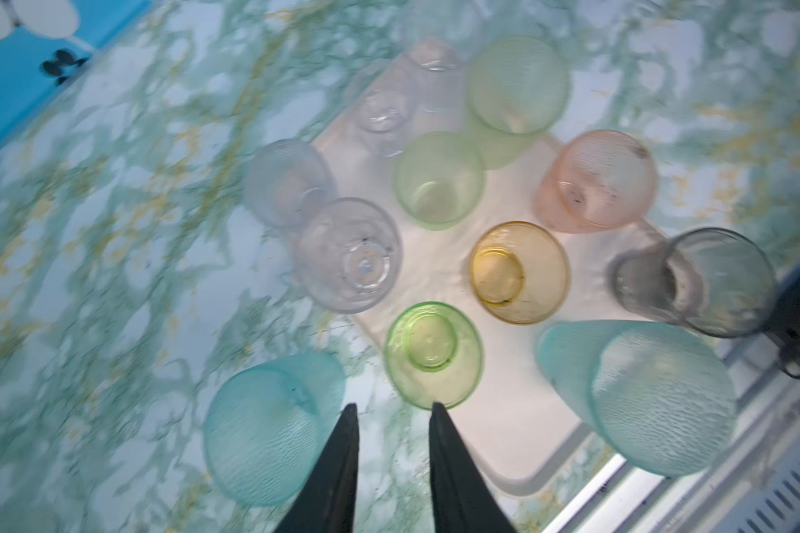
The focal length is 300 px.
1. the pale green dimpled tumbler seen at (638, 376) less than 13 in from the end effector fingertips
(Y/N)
Y
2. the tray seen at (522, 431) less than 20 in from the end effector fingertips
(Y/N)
Y
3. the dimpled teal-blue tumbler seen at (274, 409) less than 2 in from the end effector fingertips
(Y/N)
N
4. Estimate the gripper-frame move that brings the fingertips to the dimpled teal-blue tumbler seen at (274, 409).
3.0 in to the left, then 3.5 in down, then 2.7 in forward
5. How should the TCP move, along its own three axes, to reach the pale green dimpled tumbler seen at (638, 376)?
5.7 in to the right, then 2.1 in down, then 2.4 in forward
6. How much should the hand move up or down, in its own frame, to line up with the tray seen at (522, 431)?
7.3 in down
